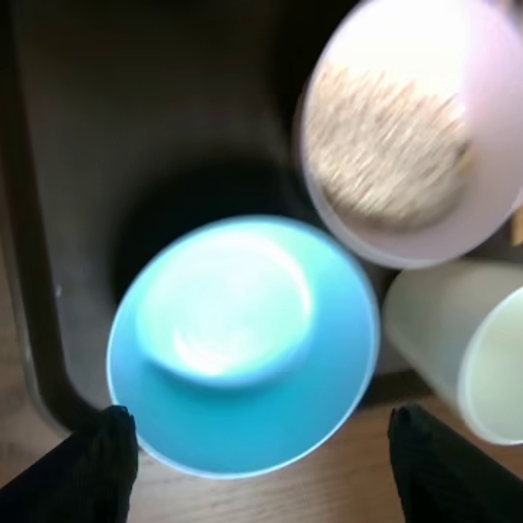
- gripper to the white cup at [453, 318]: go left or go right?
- Right.
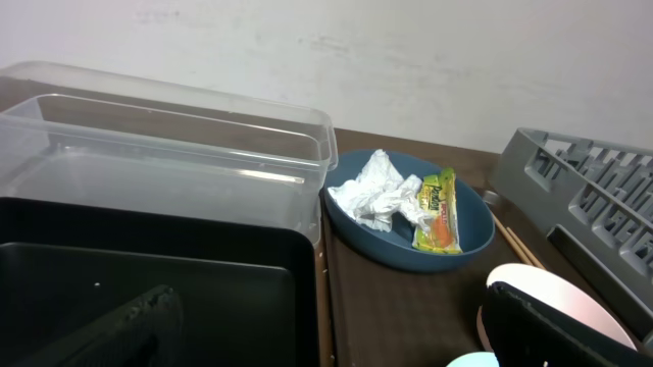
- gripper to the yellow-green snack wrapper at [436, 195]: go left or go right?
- Right.
